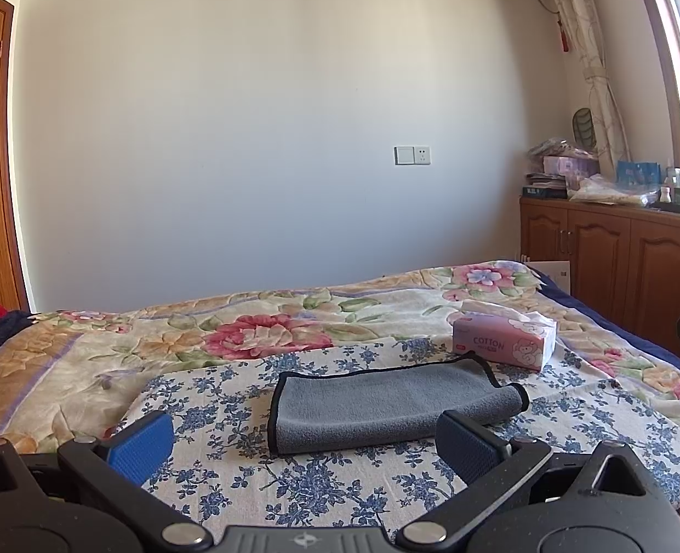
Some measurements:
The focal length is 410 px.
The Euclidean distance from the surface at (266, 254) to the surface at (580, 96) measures 1.85 meters.
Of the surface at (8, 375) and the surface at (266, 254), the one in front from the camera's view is the surface at (8, 375).
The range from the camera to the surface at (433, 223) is 1.89 meters.
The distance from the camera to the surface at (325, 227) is 1.81 meters.
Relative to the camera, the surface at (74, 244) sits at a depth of 1.61 meters.
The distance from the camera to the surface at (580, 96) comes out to 1.76 meters.
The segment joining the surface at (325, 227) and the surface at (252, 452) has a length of 1.48 meters.
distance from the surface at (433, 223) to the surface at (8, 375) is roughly 1.75 meters
